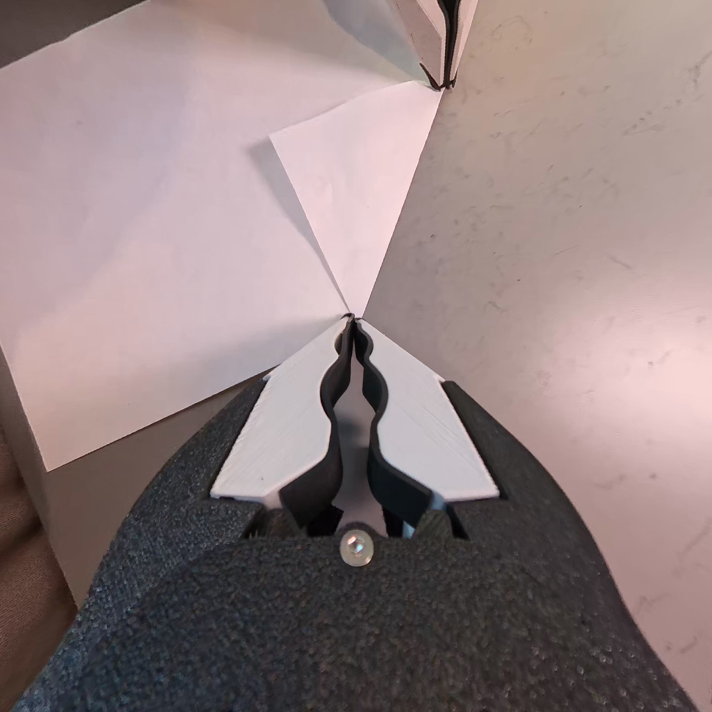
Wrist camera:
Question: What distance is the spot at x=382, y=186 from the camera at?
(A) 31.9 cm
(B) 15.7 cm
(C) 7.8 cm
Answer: (B)

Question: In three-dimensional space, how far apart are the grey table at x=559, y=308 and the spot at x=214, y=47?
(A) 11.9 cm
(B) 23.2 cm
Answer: (B)

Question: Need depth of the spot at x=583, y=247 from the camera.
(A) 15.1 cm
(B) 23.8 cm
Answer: (A)

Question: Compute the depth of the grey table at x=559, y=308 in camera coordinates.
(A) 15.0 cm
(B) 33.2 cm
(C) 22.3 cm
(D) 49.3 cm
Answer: (A)

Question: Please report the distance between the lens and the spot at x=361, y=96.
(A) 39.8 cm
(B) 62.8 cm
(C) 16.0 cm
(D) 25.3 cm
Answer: (C)

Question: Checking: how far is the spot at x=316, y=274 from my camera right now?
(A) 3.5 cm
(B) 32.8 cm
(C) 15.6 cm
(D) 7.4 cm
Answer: (C)

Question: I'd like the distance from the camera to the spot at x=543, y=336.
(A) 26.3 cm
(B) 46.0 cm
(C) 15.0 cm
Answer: (C)

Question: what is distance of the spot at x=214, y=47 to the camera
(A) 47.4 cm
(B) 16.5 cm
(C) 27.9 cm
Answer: (B)

